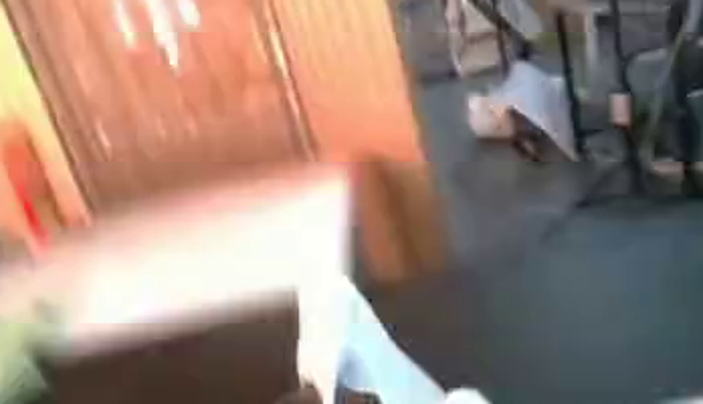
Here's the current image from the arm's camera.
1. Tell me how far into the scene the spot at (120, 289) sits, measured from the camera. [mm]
around 822 mm
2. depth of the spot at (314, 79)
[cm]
around 133.4 cm
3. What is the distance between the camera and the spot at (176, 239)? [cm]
around 97.5 cm
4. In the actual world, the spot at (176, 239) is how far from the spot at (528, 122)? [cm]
around 275.1 cm
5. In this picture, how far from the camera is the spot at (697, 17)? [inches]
around 84.2 in
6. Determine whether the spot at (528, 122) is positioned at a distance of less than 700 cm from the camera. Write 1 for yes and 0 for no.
1
